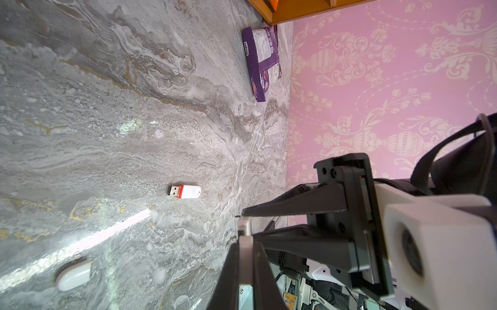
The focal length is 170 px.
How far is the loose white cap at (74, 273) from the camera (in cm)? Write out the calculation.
Real span: about 1.8 cm
Edge pixels: (71, 266), (79, 285)
Apparent span = sqrt((79 - 71)^2 + (285 - 266)^2) = 21 px
Depth = focal length * real span / apparent span = 170 * 1.8 / 21 = 14.6 cm
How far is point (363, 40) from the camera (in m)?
0.60
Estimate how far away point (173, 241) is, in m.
0.24
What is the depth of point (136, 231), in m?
0.20
